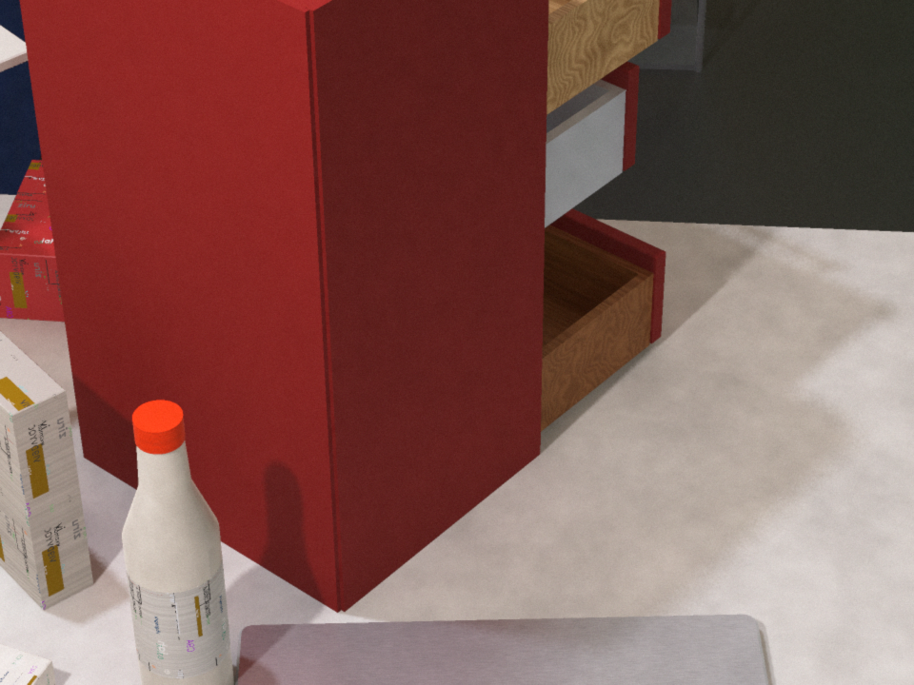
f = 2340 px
The spot at pixel <544, 203> has a depth from the camera of 5 feet.
Judging by eye, the bottle near <174, 561> is 5 feet from the camera.
Looking through the camera, the spot at pixel <152, 134> is about 5 feet away.
From where the picture was taken, the spot at pixel <276, 420> is about 5 feet away.
